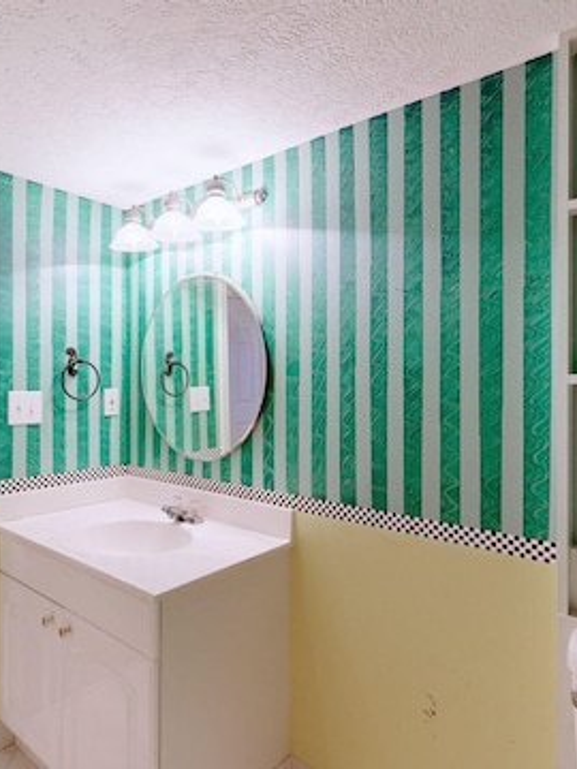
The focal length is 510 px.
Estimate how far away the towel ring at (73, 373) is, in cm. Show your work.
Endpoints: (74, 347), (74, 401)
True size ≈ 21.4 cm
Size in the image = 401 − 347 = 54 px
Distance = focal length × true size ÷ size in the image = 510 × 21.4 ÷ 54 = 202.1 cm
